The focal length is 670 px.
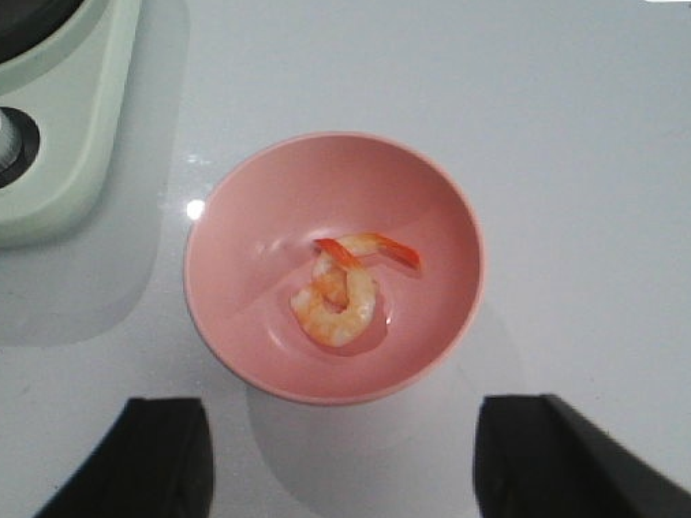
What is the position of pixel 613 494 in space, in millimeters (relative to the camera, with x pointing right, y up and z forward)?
(33, -29, 83)

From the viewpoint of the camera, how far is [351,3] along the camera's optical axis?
451mm

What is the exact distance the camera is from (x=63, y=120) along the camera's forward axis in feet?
1.115

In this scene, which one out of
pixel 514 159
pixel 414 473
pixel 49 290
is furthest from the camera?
pixel 514 159

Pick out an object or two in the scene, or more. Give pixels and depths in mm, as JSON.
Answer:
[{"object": "pink bowl", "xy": [236, 226], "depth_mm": 328}]

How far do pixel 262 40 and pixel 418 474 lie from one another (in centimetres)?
28.6

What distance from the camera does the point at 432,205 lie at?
328 mm

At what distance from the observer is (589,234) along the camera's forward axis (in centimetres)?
36.9

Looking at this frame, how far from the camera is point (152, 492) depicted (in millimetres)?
87

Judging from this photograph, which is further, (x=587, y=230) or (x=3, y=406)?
(x=587, y=230)

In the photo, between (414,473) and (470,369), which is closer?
(414,473)

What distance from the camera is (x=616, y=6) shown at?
442 millimetres

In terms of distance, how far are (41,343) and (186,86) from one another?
0.180 metres

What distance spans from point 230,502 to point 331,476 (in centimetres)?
4.9

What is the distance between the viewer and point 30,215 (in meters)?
0.318

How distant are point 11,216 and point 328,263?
0.503 ft

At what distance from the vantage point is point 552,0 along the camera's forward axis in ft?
1.464

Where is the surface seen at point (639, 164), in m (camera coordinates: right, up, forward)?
(0.166, 0.053, 0.388)
